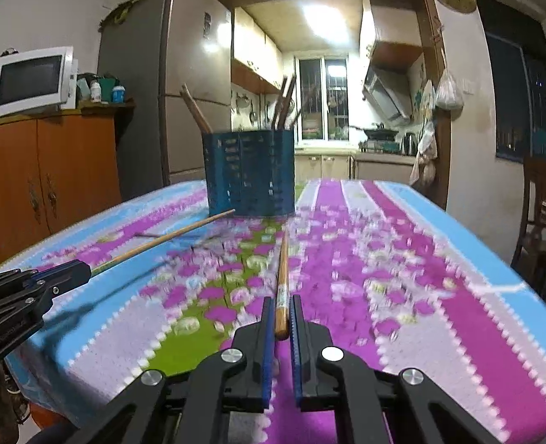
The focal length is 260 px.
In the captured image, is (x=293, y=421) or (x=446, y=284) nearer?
(x=293, y=421)

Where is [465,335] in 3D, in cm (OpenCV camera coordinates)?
(13.2, 7.5, 12.7)

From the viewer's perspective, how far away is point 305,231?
1.106ft

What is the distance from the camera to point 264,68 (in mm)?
2530

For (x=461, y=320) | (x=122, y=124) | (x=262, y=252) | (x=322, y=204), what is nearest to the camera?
(x=461, y=320)

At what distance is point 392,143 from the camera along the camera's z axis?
2.036m

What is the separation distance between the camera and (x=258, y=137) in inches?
14.17

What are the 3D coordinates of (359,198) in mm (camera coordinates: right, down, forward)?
(182, -51, 525)

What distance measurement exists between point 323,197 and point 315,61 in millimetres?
3580

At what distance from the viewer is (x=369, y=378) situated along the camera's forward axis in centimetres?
6.1

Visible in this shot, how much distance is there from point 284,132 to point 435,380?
34.3 centimetres

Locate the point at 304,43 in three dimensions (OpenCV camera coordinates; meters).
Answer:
(0.399, -2.414, 2.859)

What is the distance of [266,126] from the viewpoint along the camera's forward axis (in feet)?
11.572

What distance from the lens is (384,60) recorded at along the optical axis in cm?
173.7

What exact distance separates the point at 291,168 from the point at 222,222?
0.133m

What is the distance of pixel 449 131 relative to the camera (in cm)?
118.5

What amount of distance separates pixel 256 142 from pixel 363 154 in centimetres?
146.8

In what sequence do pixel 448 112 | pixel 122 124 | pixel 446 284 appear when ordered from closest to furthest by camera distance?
pixel 446 284
pixel 122 124
pixel 448 112

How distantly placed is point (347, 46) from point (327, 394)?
382.5 cm

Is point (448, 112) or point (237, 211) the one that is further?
point (448, 112)

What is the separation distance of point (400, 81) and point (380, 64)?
252mm

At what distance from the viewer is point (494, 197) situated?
3.906ft

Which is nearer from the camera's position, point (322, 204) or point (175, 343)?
point (175, 343)
